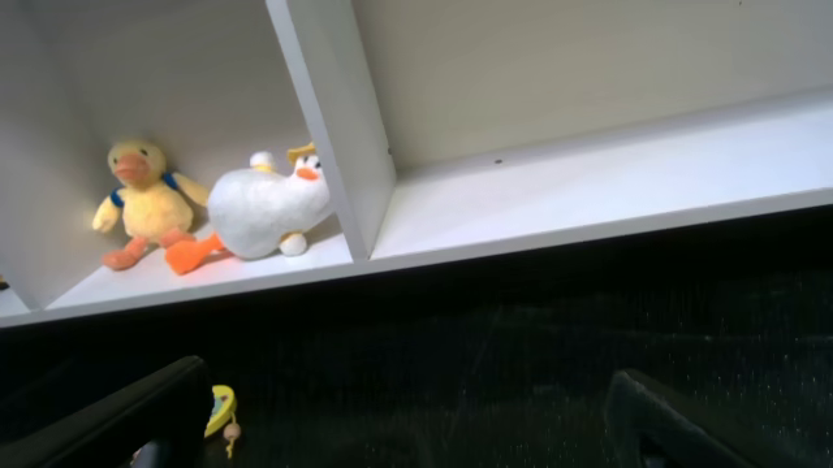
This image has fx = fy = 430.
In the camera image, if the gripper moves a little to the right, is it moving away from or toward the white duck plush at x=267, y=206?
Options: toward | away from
away from
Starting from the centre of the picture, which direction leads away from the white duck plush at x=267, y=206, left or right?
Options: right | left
right
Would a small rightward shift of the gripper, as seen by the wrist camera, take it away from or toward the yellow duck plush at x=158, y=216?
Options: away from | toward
away from
